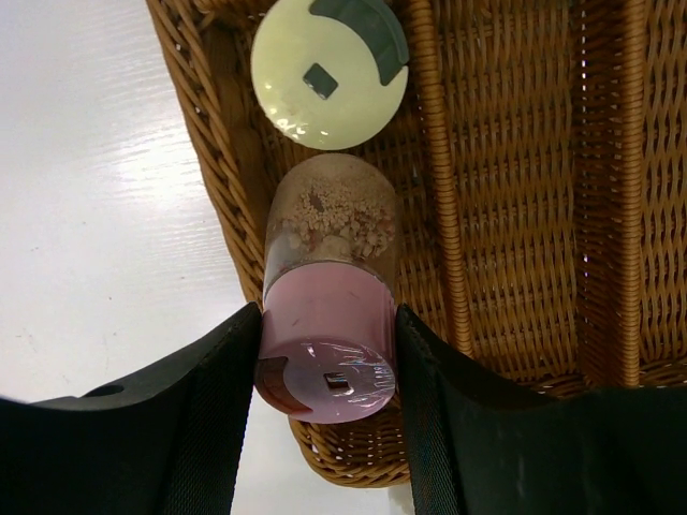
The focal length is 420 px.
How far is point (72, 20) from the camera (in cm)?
22.2
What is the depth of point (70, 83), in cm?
23.3
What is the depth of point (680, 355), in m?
0.28
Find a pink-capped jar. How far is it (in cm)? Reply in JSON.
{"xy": [325, 364], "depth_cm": 12.3}
